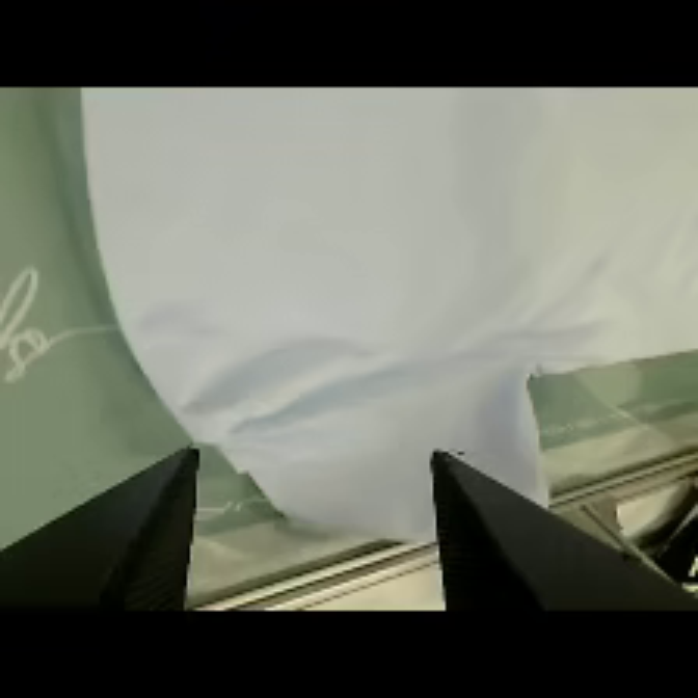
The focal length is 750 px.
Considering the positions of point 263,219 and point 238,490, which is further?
point 238,490

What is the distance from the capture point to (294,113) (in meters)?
0.252

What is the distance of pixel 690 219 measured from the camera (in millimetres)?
419

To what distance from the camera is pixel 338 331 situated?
0.322 meters

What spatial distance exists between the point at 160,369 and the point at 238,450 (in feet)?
0.220

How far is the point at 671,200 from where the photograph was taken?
399 mm

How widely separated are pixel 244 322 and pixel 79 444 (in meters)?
0.078

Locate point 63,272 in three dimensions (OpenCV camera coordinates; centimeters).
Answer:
(-8.4, -2.8, 23.9)

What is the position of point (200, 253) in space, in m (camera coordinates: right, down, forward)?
(-0.044, -0.037, 0.263)

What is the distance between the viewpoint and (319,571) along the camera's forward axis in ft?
1.423

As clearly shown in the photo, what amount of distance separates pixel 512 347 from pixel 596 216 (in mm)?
79

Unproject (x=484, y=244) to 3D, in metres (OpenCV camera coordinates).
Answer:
(0.072, -0.053, 0.340)

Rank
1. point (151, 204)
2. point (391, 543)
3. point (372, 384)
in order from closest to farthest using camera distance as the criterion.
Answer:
1. point (151, 204)
2. point (372, 384)
3. point (391, 543)

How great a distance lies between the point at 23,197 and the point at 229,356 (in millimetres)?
103

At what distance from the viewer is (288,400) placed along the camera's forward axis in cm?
33.2

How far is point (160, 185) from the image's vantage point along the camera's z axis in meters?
0.240

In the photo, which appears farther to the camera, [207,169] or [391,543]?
[391,543]

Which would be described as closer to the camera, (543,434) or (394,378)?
(394,378)

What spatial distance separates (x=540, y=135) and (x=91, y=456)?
0.748 ft

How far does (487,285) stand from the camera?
359mm

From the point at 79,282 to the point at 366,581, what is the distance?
292 millimetres

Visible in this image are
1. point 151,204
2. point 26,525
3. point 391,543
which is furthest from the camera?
point 391,543

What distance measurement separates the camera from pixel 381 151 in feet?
0.917
